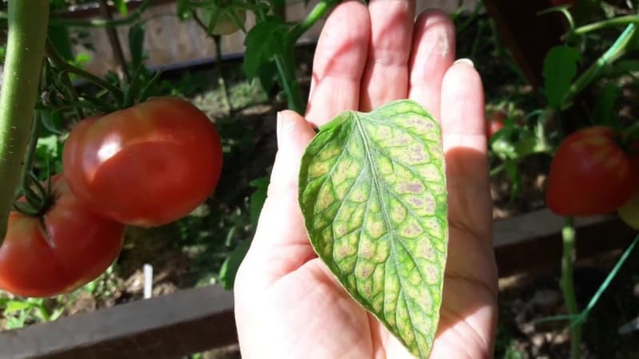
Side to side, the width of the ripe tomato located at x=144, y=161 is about 83mm.
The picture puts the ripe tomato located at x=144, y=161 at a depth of 504mm.
